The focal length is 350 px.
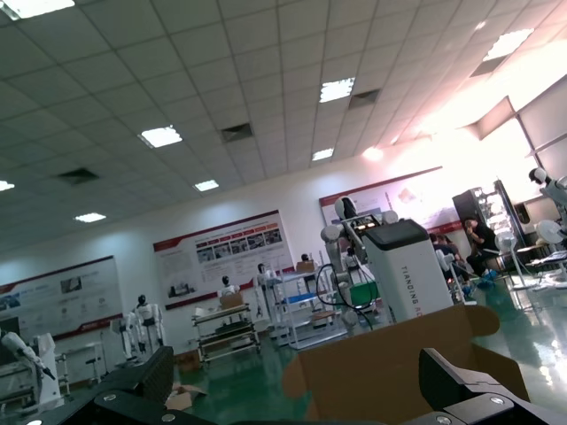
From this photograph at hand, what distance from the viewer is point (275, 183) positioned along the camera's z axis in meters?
4.994

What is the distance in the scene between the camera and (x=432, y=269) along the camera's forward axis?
130.0 centimetres

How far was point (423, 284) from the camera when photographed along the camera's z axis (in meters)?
1.288
